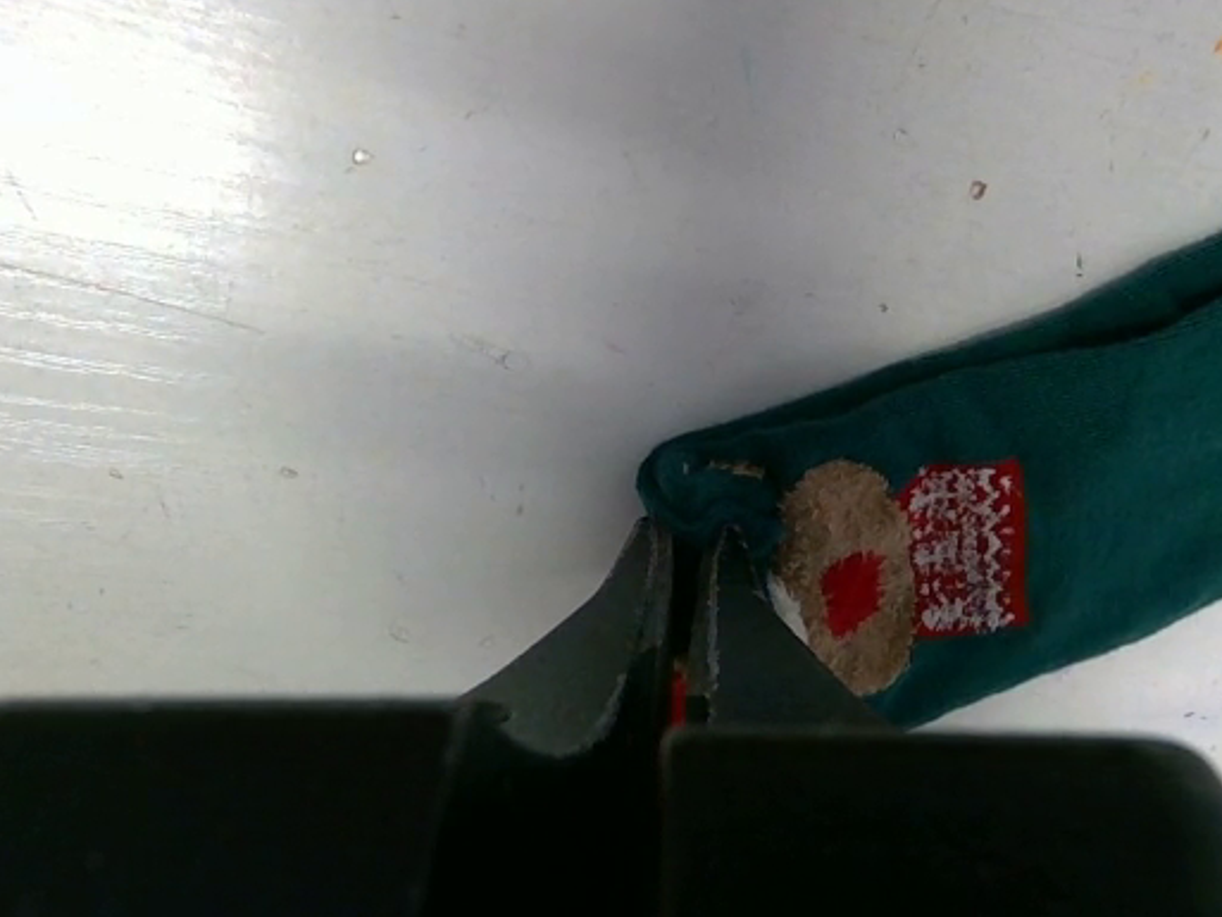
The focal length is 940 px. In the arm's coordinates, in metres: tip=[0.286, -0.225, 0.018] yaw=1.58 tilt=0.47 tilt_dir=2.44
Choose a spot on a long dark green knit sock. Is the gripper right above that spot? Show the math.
Long dark green knit sock: at (1001, 508)
Spot straight below the gripper: (678, 501)
Gap right in the image ≈ 0.059 m
Gap up in the image ≈ -0.007 m
Image right, in the arm's axes = (cos(yaw), sin(yaw)) = (cos(1.58), sin(1.58)) = (-0.009, 1.000)
Image up, in the arm's axes = (-sin(yaw), cos(yaw)) = (-1.000, -0.009)
Move = gap right × image right + gap up × image up = 0.059 × (-0.009, 1.000) + (-0.007) × (-1.000, -0.009) = (0.006, 0.059) m
Goal = tip + move = (0.286, -0.225) + (0.006, 0.059) = (0.292, -0.166) m
Length of the move = √(0.006² + 0.059²) = 0.059 m
Lined up (within 0.02 m)? 0.059 ≥ 0.02, so no
